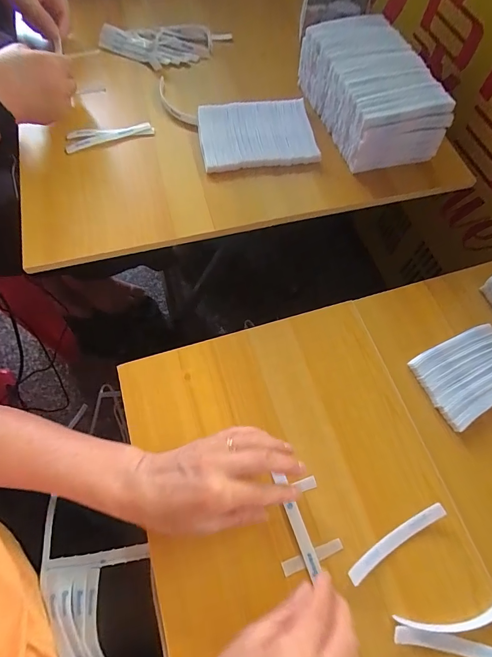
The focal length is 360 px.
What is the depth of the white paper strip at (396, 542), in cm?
33.6
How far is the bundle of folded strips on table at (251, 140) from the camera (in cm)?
50.0
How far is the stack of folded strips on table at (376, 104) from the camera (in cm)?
49.4
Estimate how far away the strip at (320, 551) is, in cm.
33.5
